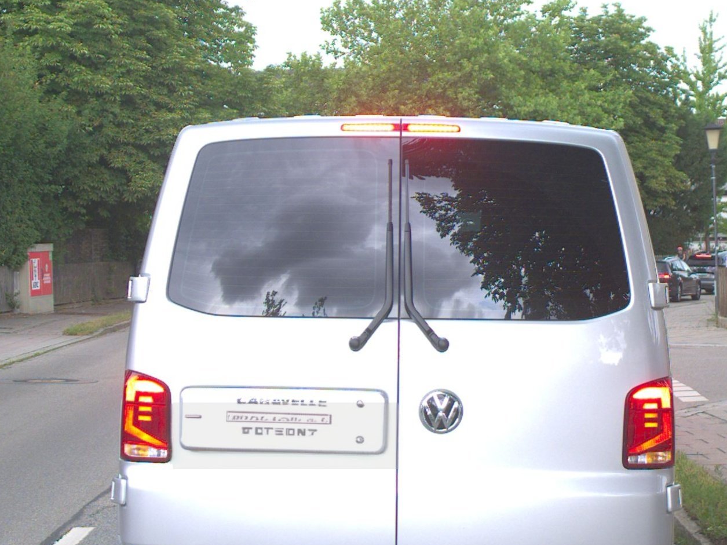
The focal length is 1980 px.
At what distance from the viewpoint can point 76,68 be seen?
46262 millimetres

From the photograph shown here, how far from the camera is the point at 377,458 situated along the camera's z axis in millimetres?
6095

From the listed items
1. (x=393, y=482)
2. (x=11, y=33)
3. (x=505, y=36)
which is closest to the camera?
(x=393, y=482)

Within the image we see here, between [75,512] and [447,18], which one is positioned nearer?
[75,512]

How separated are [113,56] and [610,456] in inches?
1607

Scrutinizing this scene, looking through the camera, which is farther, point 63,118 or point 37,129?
point 63,118

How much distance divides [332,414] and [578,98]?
74.8 metres

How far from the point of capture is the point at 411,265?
6.17 meters

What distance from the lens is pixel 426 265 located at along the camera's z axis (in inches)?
244

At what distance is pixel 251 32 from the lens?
50439 millimetres

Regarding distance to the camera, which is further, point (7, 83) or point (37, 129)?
point (37, 129)

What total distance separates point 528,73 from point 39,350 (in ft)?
165

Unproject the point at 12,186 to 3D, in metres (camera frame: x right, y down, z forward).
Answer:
(-7.16, -1.74, 40.48)

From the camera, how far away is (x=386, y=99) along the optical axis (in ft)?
260

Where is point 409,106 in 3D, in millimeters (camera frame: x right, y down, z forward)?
(1823, -6554, 78693)

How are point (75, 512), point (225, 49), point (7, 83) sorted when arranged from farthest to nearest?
point (225, 49) > point (7, 83) > point (75, 512)

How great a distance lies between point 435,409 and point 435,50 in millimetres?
74351

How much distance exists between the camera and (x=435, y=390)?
20.0ft

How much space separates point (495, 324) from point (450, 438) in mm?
376

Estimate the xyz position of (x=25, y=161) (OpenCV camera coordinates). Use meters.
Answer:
(-7.07, -2.29, 41.46)

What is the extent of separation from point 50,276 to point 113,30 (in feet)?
19.2

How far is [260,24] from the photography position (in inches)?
1911

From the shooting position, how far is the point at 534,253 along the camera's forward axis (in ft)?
20.3
